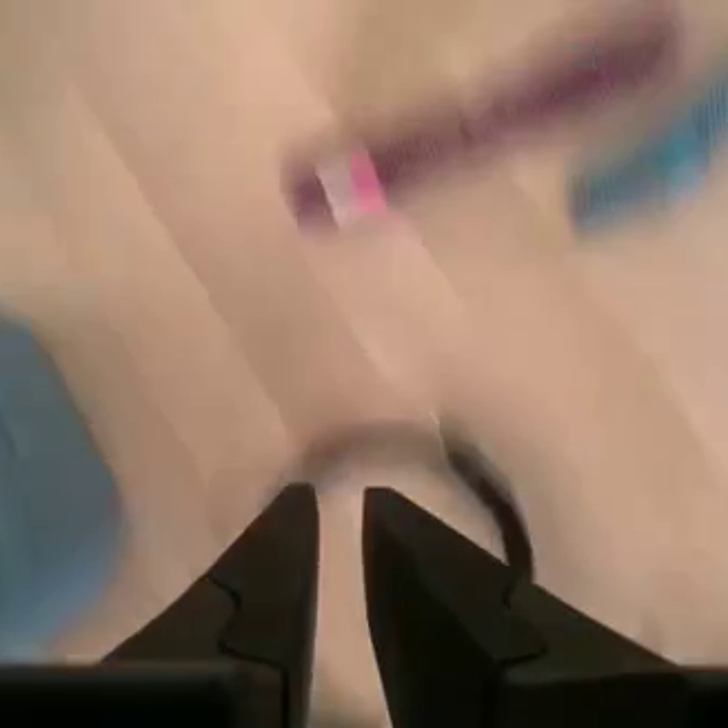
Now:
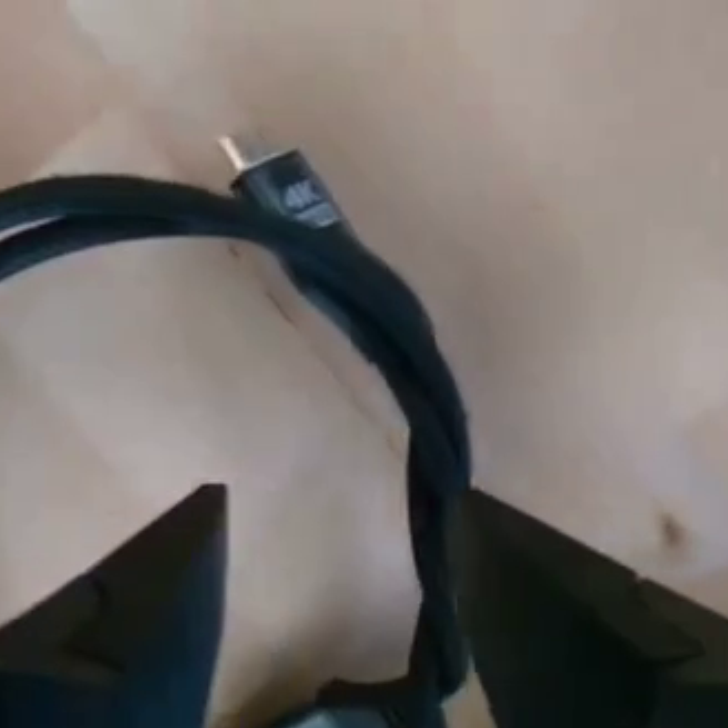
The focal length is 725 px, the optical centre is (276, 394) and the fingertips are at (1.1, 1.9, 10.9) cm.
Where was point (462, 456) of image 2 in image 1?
[528, 566]
